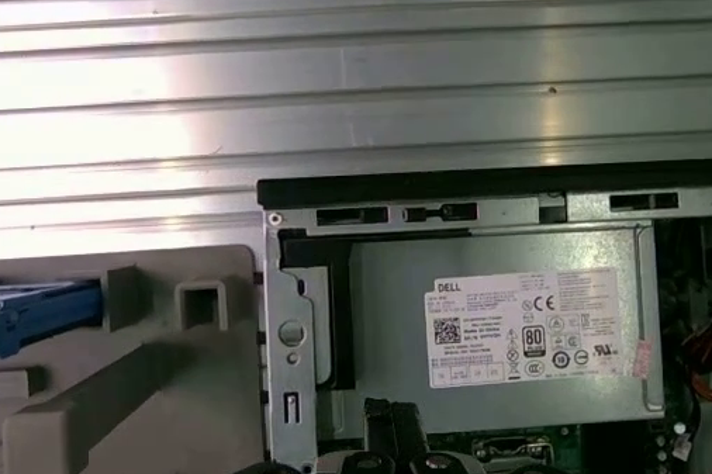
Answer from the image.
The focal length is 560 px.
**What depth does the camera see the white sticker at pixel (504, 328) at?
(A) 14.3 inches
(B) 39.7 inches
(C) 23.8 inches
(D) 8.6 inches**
D

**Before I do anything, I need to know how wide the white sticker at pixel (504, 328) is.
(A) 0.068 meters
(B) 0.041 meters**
B

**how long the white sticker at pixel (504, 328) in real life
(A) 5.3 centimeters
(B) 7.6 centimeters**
B

